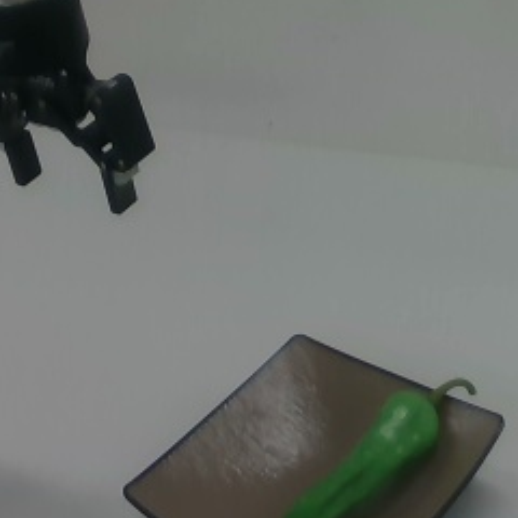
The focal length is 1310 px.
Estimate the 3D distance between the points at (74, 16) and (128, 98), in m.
0.063
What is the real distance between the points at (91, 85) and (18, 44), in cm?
5.5
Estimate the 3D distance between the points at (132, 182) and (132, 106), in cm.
6.3
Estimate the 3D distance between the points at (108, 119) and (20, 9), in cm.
8.9
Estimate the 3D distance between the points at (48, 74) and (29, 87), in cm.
2.7
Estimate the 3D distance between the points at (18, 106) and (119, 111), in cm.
8.3
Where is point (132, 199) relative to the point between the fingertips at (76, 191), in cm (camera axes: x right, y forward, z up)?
4.5, -3.2, -0.6
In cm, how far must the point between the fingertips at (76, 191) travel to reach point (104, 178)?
5.6
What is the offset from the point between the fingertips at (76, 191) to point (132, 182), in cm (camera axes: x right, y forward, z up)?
4.6, -3.7, 0.5
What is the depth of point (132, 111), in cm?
86.3
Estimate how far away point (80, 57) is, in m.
0.859
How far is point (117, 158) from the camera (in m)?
0.869
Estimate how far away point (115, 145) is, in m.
0.862
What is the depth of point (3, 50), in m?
0.832
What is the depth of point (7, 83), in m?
0.891
